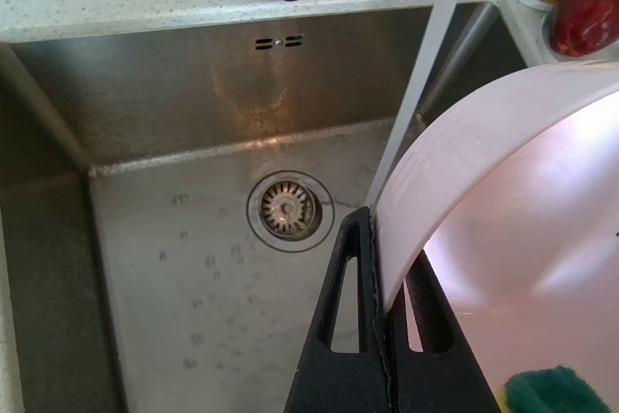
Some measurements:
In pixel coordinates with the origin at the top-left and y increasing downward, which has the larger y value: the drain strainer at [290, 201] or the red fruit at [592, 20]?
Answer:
The drain strainer
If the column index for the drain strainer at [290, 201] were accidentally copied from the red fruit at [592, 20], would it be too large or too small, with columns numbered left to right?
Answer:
Too large
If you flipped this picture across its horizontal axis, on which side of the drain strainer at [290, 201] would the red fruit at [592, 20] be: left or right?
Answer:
Right
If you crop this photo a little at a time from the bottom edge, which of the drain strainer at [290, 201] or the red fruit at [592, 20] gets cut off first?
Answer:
The drain strainer
